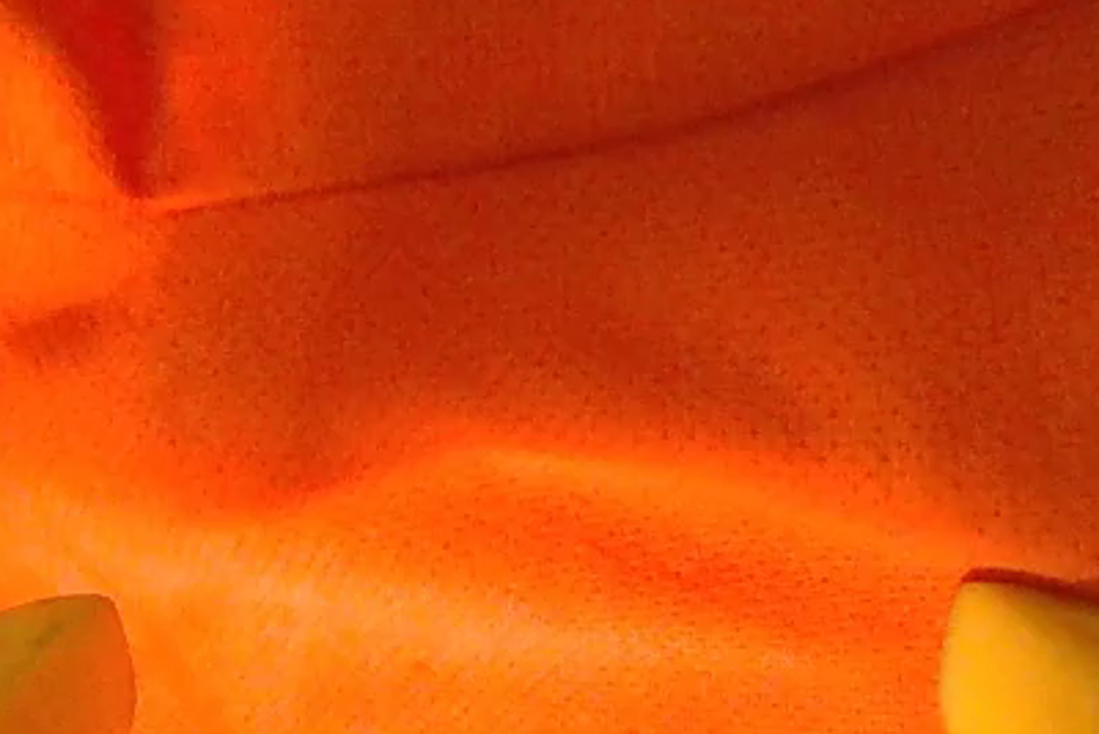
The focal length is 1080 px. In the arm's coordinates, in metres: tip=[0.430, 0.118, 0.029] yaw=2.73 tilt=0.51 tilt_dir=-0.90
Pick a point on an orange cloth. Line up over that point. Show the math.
Orange cloth: at (528, 141)
Spot straight below the gripper: (606, 558)
Error right in the picture ~ -0.010 m
Error up in the picture ~ 0.041 m
Picture right, in the arm's axes = (cos(yaw), sin(yaw)) = (cos(2.73), sin(2.73)) = (-0.916, 0.400)
Picture up, in the arm's axes = (-sin(yaw), cos(yaw)) = (-0.400, -0.916)
Move = error right * picture right + error up * picture up = -0.010 * (-0.916, 0.400) + 0.041 * (-0.400, -0.916) = (-0.007, -0.042) m
Goal = tip + move = (0.430, 0.118) + (-0.007, -0.042) = (0.423, 0.076) m
Length of the move = sqrt((-0.007)**2 + (-0.042)**2) = 0.043 m
Lined up before the move (within 0.02 m)? 0.043 >= 0.02, so no
